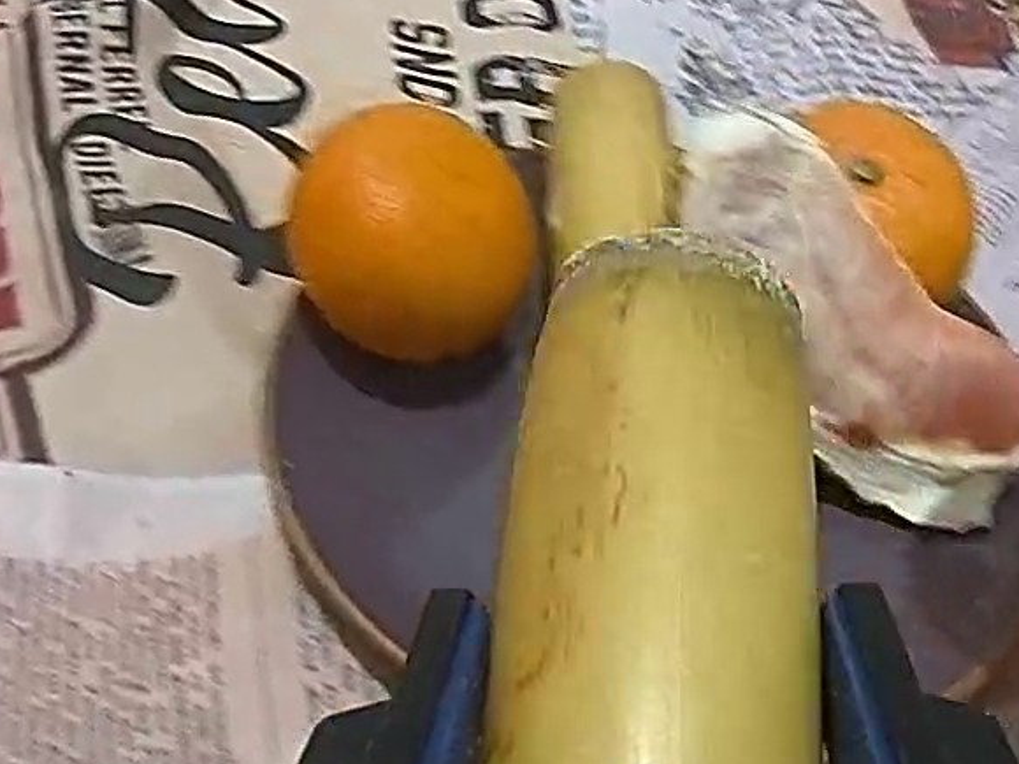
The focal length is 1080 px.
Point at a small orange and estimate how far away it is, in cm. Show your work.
Position in the image: (410, 222)
Endpoints: (296, 177), (524, 291)
Size in pixels = √((524 − 296)² + (291 − 177)²) = 255 px
True size ≈ 6.0 cm
Distance = focal length × true size / size in pixels = 1080 × 6.0 / 255 = 25.4 cm
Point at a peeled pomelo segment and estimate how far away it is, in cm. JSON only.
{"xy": [926, 411], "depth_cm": 25.3}
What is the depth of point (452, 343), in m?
0.25
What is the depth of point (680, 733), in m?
0.10
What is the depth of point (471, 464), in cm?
25.0
